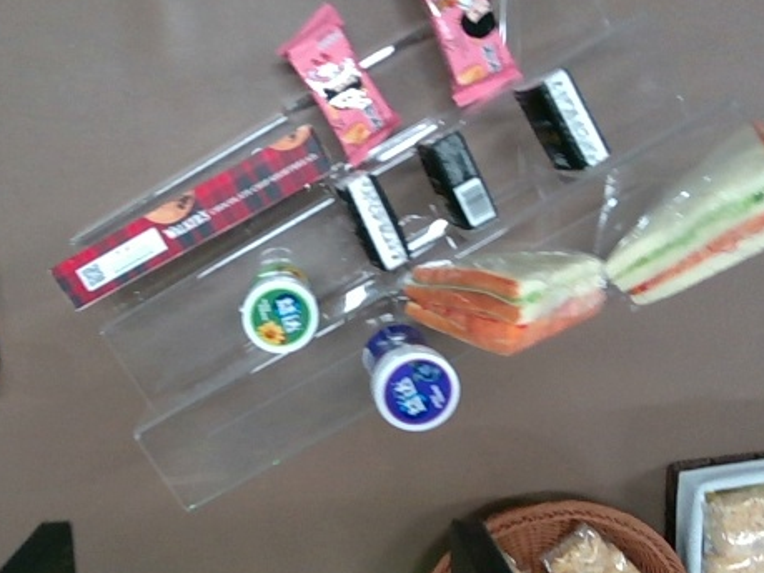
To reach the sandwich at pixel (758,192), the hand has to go right.
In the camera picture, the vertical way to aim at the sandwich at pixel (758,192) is up.
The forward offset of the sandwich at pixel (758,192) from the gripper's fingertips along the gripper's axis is 0.25 m.
